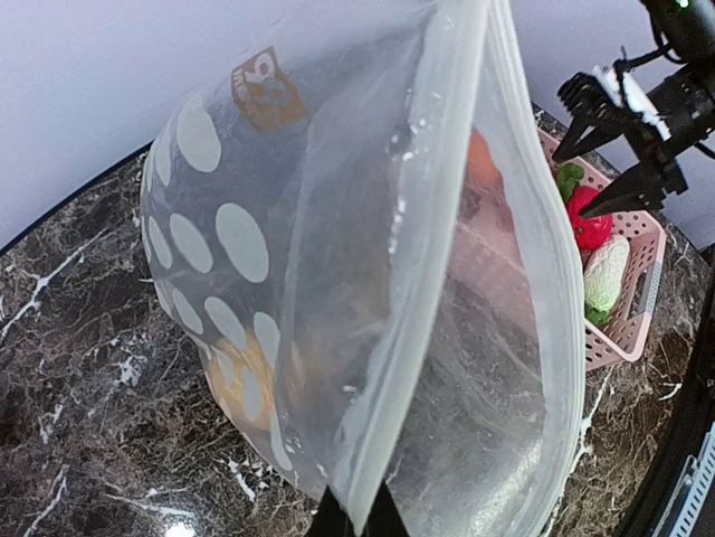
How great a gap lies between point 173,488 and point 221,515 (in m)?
0.047

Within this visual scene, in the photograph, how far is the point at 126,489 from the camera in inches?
10.13

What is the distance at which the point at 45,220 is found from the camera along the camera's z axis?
1.238 ft

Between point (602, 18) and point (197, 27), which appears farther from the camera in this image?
point (602, 18)

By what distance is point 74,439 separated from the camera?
26.9 centimetres

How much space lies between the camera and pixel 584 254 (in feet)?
1.276

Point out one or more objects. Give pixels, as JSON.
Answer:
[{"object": "zipper", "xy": [419, 269]}]

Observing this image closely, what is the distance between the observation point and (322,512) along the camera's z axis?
6.6cm

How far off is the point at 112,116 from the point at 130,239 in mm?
169

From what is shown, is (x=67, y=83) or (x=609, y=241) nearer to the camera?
(x=67, y=83)

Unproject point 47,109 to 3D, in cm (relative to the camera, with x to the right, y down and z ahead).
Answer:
(-33.9, -18.1, 31.3)

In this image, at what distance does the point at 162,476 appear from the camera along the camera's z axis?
26.9cm

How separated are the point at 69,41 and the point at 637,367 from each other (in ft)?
2.415

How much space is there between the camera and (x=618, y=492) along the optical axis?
28.4 centimetres

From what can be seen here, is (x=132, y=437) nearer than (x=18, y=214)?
Yes

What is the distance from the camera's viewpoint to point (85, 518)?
0.235 metres

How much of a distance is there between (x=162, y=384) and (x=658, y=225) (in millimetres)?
563

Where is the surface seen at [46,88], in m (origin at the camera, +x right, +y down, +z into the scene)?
(-0.331, -0.198, 0.296)
